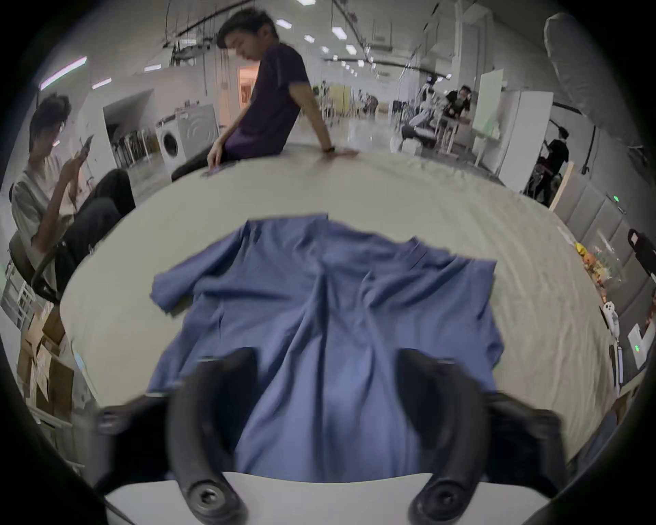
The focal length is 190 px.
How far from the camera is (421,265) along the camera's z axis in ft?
0.894

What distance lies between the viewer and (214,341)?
0.197m

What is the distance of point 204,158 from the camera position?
680 millimetres

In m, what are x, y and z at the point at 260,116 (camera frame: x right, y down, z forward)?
(-0.252, -0.551, 0.563)

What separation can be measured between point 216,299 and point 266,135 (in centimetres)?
68.0

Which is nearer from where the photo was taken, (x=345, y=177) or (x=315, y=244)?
(x=315, y=244)

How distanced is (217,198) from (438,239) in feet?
1.784

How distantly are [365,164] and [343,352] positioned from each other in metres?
0.624

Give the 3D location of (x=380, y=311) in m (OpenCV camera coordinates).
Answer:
(0.065, 0.059, 0.231)

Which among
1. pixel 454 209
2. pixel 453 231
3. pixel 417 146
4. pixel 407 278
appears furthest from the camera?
pixel 417 146

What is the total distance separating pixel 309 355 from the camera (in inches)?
7.62

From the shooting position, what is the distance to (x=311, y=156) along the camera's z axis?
672mm

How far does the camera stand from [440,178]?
1.941 feet

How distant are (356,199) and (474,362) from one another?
1.291ft

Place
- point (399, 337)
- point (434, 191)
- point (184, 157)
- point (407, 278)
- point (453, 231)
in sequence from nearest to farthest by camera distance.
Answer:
point (399, 337), point (407, 278), point (453, 231), point (434, 191), point (184, 157)

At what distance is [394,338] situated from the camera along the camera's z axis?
20.9 cm

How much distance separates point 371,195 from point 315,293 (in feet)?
1.050

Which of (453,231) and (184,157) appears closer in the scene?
(453,231)

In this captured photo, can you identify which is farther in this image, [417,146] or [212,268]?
[417,146]

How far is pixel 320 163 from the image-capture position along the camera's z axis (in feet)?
2.012

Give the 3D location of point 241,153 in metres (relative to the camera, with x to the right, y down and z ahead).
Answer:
(-0.367, -0.461, 0.681)

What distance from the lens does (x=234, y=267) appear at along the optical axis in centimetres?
26.7
